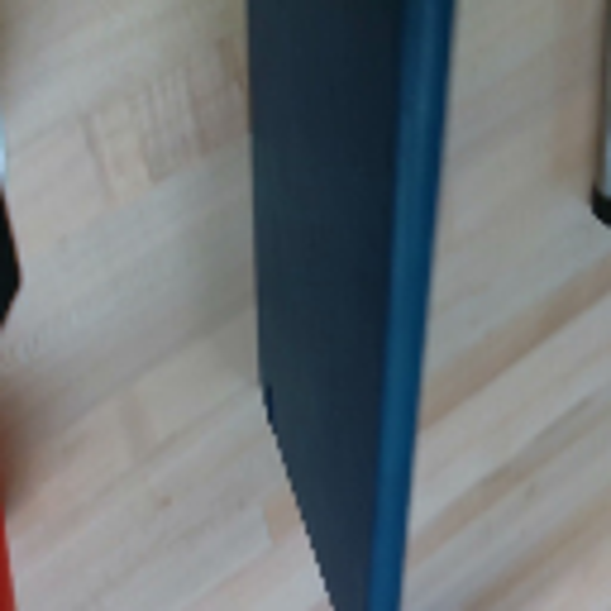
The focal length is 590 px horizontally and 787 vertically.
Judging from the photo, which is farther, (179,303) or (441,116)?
(179,303)

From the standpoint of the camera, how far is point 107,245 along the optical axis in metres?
0.28

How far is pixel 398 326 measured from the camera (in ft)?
0.58

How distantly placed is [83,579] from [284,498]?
122 millimetres

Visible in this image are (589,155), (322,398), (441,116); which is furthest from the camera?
(589,155)

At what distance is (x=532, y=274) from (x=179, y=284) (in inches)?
10.15

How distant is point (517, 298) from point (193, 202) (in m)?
0.25

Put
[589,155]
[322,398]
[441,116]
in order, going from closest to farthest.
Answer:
[441,116] < [322,398] < [589,155]

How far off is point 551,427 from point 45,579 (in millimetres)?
395

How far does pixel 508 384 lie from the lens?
0.46 metres

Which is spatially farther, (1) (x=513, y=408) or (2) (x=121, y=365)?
(1) (x=513, y=408)

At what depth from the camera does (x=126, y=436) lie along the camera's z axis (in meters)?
0.32

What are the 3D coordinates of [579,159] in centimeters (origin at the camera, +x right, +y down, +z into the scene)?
(18.4, -7.2, 40.0)

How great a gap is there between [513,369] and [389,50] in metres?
0.34

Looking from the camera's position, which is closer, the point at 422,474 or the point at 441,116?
the point at 441,116

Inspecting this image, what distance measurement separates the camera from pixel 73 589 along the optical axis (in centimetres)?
33.7

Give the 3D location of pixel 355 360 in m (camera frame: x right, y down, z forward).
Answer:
(0.017, 0.015, 0.204)

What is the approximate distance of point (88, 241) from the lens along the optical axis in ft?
0.91

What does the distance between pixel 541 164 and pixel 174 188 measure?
240mm

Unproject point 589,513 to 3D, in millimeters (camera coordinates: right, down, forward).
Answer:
(279, 155, 587)

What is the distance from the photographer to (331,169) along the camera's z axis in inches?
7.96

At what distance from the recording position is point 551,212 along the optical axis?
0.41m

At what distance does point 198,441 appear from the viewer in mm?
335
